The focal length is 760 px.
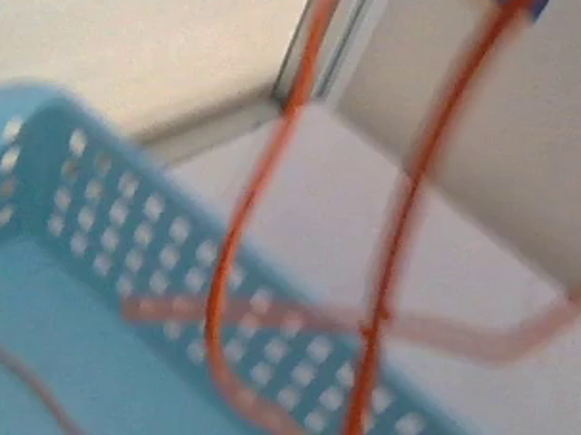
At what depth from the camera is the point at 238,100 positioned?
54.9 cm

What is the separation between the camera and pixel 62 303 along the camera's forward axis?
0.341 m

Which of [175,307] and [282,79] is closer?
[175,307]

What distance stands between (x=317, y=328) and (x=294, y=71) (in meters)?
0.321

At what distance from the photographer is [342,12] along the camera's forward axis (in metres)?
0.537

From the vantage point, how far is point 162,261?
1.052 ft

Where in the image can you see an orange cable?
(380, 324)

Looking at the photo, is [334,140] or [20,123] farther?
[334,140]

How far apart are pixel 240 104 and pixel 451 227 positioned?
0.174 m

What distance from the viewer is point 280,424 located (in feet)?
1.013

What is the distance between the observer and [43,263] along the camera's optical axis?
0.354m

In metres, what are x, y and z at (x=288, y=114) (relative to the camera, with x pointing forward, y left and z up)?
(0.550, 0.001, 0.074)

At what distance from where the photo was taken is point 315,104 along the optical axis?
0.568 metres

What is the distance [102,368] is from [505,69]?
1.093 ft

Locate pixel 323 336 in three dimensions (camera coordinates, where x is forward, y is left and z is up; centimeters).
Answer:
(28.4, -1.3, -4.5)

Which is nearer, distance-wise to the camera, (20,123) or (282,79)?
(20,123)

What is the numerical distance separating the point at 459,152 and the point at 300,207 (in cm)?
14.9

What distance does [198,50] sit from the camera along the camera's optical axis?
0.469m
